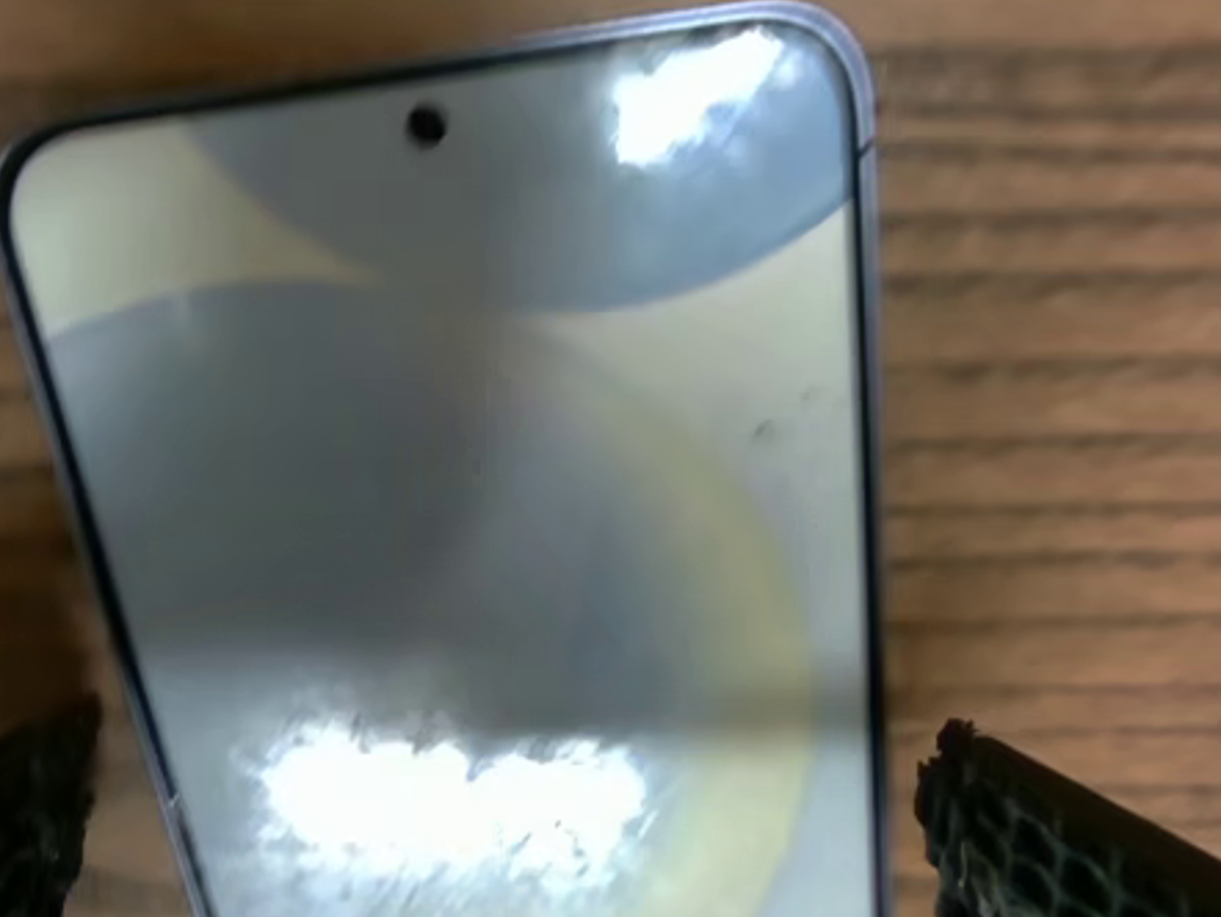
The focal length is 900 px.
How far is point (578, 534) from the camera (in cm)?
8.6
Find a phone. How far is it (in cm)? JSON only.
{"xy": [446, 302], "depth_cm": 7.9}
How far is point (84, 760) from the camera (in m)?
0.096
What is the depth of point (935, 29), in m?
0.084
